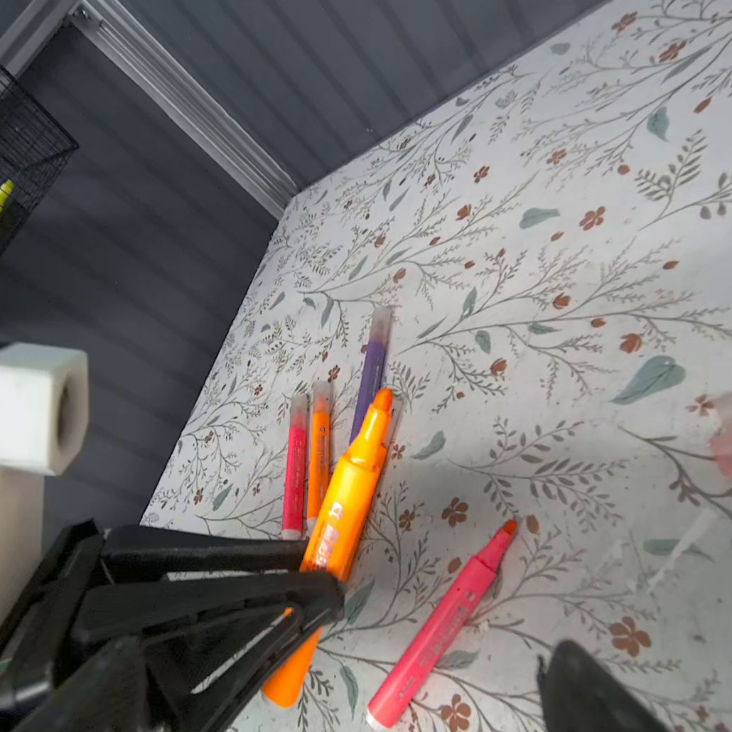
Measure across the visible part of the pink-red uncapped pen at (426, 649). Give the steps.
Real size ~ 12.3 cm
Opposite edges: (373, 728), (515, 520)
Size in pixels = sqrt((515 - 373)**2 + (728 - 520)**2) = 252 px
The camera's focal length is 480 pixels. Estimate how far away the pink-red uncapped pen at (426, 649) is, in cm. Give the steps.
Depth = focal length * real size / size in pixels = 480 * 12.3 / 252 = 23.4 cm
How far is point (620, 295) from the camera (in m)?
0.27
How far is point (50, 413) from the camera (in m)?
0.13
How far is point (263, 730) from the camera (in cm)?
30.9
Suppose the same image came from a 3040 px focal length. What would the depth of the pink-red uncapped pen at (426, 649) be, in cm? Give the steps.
Depth = focal length * real size / size in pixels = 3040 * 12.3 / 252 = 148.4 cm
